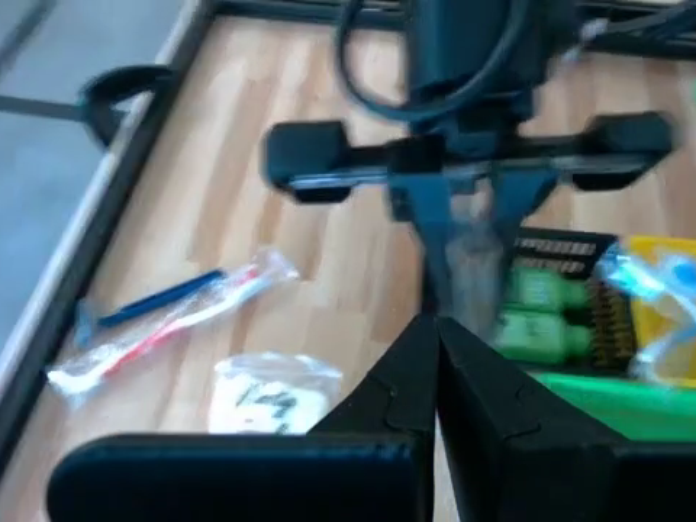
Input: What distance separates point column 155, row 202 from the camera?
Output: Approx. 45.2 cm
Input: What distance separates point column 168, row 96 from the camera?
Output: Approx. 49.8 cm
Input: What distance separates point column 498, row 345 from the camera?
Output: Approx. 34.0 cm
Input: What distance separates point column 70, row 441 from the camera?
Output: Approx. 35.3 cm
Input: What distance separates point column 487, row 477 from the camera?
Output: Approx. 6.5 cm
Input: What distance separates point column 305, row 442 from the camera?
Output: Approx. 3.7 cm
